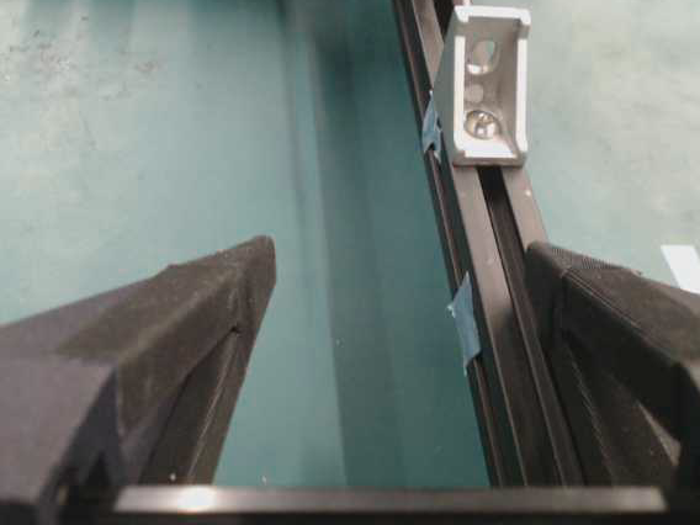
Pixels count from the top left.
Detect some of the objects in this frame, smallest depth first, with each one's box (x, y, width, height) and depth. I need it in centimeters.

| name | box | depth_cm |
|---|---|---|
| blue tape piece | [449, 274, 32, 97] | 17.9 |
| silver metal corner bracket | [434, 5, 97, 161] | 20.3 |
| blue tape piece | [421, 95, 20, 66] | 21.0 |

